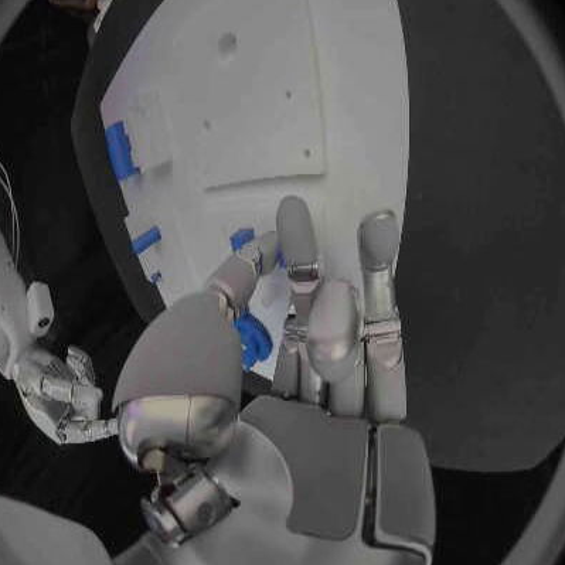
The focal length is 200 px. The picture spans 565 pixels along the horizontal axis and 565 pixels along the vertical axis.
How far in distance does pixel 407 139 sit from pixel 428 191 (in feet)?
0.10

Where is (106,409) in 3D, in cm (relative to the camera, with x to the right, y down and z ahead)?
(-75.6, 44.9, 53.4)

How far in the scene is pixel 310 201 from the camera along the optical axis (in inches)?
4.97

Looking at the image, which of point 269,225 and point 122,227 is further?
point 122,227

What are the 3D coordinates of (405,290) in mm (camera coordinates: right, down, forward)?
(97, 5, 134)

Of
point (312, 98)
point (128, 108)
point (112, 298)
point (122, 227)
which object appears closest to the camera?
point (312, 98)

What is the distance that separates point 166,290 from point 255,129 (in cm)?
30.1

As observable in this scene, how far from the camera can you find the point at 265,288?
18.2cm

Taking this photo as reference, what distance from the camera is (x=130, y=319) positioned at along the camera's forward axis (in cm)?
90.7

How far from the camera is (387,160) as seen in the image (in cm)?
9.4

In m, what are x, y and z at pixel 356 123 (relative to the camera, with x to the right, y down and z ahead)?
(0.043, -0.072, 0.092)

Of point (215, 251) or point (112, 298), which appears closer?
point (215, 251)

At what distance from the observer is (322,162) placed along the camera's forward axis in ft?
0.34

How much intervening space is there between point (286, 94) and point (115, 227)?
49.3 centimetres

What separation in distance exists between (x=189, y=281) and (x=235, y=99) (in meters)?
0.20

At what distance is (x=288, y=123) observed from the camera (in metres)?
0.10

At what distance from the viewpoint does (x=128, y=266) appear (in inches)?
16.47

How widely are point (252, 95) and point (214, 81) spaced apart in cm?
3.5

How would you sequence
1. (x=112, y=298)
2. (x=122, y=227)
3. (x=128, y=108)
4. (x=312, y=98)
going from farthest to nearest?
(x=112, y=298) > (x=122, y=227) > (x=128, y=108) > (x=312, y=98)

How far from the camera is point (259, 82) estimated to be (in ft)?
0.31

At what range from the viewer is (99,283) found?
717mm

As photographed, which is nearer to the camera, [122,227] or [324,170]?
[324,170]

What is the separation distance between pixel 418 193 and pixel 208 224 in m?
0.17
